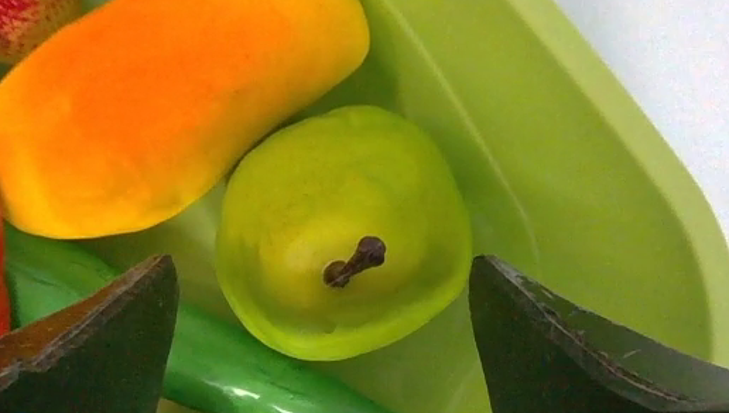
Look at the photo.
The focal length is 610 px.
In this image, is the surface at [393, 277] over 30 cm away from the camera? Nope.
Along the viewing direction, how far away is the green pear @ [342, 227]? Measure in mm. Roughly 146 mm.
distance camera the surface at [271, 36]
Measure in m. Approximately 0.159 m.
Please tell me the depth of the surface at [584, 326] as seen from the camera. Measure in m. Its depth is about 0.100 m.
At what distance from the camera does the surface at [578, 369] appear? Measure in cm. Roughly 8.7 cm.
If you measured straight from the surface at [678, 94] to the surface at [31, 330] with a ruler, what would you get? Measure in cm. Just about 22.9 cm.
